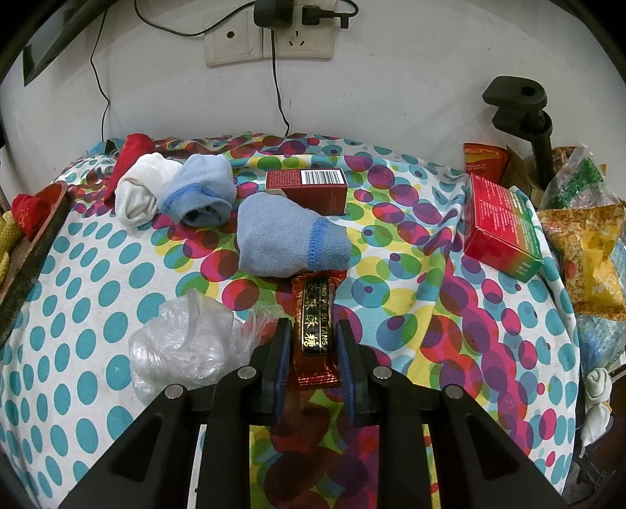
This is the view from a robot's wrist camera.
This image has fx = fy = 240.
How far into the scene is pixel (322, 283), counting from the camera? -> 126 mm
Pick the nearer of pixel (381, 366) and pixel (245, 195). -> pixel (381, 366)
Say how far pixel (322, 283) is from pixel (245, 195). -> 129 mm
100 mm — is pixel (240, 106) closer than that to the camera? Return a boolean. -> false
